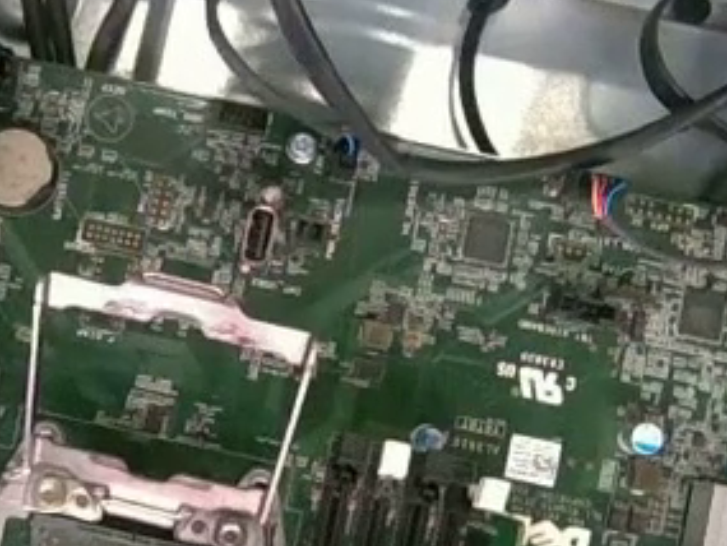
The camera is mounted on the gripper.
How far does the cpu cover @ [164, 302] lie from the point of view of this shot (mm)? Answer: 255 millimeters
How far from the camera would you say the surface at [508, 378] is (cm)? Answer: 26.6 centimeters
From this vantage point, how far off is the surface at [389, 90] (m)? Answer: 0.286 meters
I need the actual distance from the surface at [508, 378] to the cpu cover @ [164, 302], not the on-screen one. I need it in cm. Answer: 9.0 centimeters
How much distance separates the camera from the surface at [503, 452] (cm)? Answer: 26.4 centimeters
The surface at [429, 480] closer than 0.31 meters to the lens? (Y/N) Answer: Y
